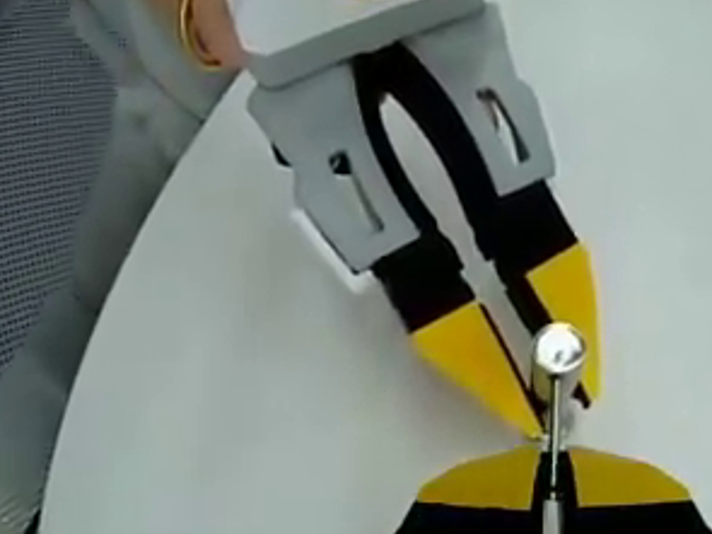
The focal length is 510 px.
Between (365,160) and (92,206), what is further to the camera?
(92,206)

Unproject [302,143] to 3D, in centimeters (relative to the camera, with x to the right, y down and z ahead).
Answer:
(-1.5, -3.1, 13.1)

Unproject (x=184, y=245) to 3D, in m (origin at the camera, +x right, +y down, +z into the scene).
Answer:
(-0.089, -0.009, 0.251)

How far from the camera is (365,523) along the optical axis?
161 millimetres

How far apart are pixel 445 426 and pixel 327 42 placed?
0.13m

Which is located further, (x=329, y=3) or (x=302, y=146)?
(x=302, y=146)

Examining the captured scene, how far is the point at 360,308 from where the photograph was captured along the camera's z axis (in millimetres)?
209

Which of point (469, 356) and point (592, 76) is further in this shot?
point (592, 76)

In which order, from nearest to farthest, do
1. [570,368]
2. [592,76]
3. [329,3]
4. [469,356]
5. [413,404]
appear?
[329,3] < [570,368] < [469,356] < [413,404] < [592,76]

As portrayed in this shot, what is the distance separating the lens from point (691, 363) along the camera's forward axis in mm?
158

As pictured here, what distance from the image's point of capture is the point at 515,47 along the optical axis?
28.8cm

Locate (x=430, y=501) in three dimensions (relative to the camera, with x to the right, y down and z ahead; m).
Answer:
(0.011, 0.044, 0.089)

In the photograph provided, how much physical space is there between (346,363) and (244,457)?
0.181ft

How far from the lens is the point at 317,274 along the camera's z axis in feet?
0.73

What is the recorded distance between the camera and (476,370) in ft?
0.45

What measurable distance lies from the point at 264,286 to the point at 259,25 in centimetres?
14.6

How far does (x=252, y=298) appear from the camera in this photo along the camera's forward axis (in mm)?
224

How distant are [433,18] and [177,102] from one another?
0.967 ft

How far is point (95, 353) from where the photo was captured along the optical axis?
228mm

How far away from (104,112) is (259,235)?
0.17 meters

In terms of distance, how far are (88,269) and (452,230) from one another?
24.6 centimetres

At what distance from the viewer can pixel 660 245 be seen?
0.19m

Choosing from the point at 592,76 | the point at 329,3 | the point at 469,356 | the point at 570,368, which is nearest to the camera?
the point at 329,3
